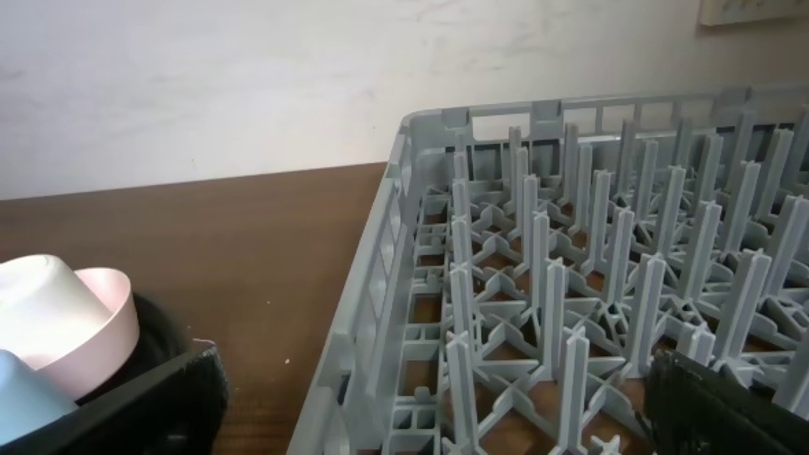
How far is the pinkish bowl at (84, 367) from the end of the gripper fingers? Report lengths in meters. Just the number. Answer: 0.311
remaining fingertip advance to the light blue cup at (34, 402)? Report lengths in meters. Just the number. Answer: 0.095
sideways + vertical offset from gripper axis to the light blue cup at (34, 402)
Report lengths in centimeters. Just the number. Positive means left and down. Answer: 21.0, 11.8
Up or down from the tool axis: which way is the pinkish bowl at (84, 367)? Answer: down
